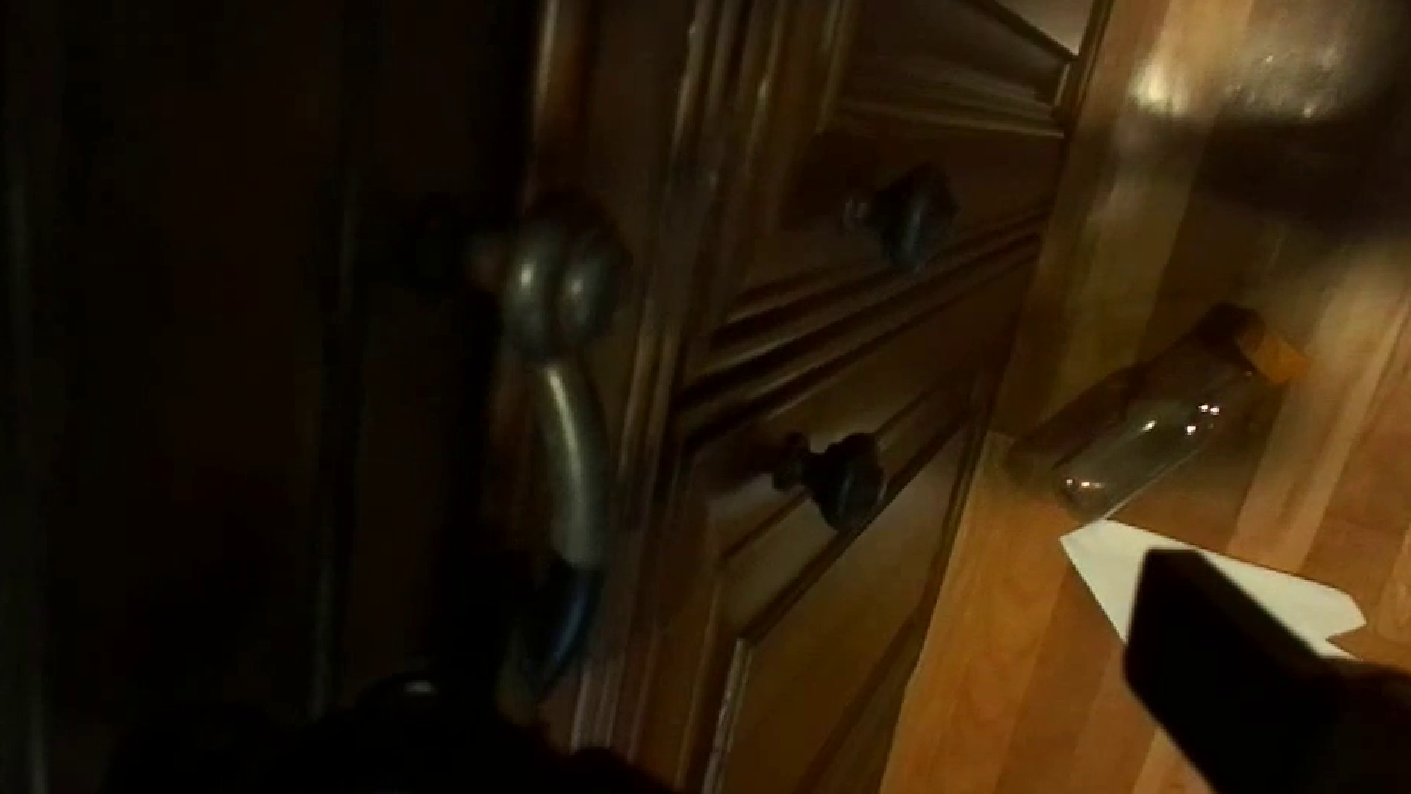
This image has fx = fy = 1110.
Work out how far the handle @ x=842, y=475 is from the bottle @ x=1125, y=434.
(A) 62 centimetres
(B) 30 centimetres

A

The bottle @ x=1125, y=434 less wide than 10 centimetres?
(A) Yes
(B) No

A

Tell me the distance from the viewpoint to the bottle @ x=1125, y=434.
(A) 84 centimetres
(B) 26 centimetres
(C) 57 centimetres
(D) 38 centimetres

A

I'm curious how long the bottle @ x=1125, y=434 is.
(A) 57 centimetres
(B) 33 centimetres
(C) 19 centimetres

C

